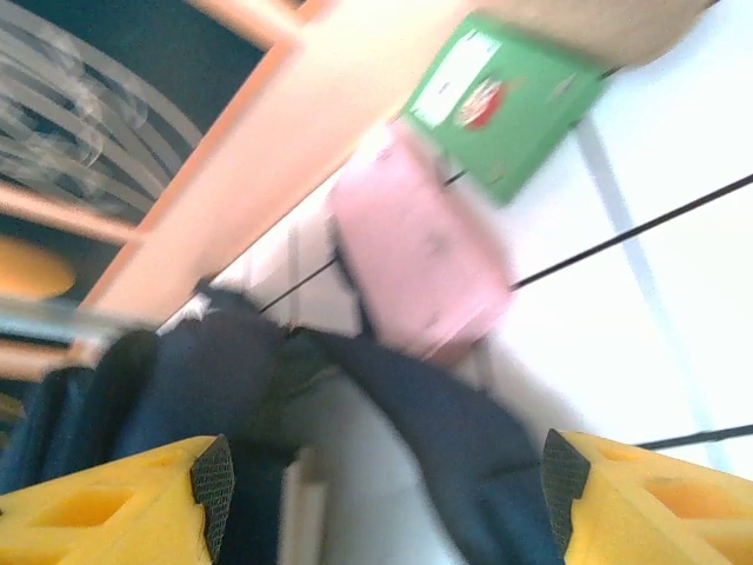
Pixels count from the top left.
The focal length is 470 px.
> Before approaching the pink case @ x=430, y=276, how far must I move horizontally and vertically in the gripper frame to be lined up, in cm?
right: 3.1 / down: 5.1
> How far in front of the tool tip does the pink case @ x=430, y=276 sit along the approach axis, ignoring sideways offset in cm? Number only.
19.6
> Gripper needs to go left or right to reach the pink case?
right
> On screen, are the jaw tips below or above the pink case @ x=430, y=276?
below
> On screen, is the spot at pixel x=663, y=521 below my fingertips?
yes
